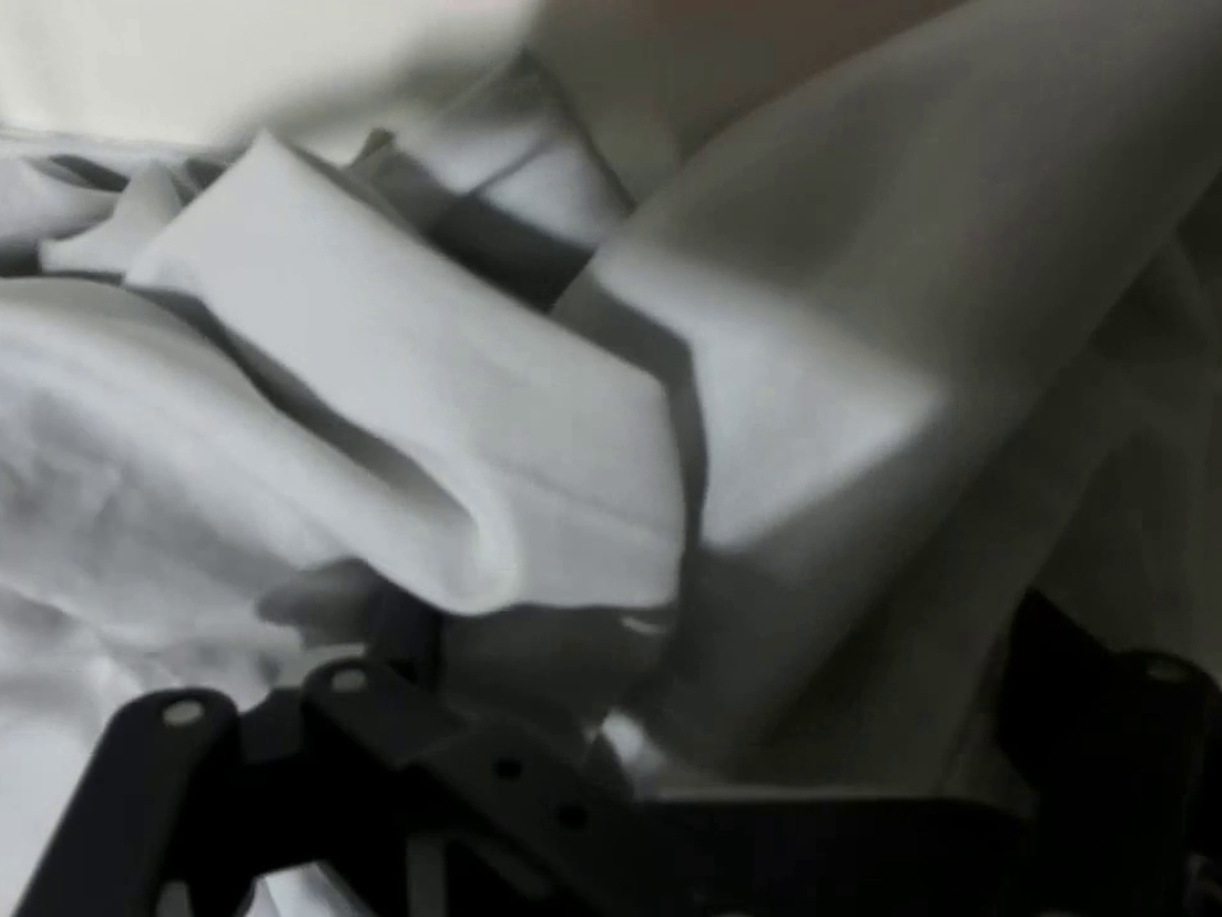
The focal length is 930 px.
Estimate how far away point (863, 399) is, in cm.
11.6
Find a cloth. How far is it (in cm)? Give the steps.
Pixel: (134, 390)
Edges: (493, 78), (562, 742)
Size in the image = sqrt((562 - 493)^2 + (742 - 78)^2) = 668 px
Physical size ≈ 9.5 cm
Distance from the camera = focal length * physical size / size in the image = 930 * 9.5 / 668 = 13.2 cm
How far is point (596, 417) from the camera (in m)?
0.120
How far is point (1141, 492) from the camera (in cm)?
14.0
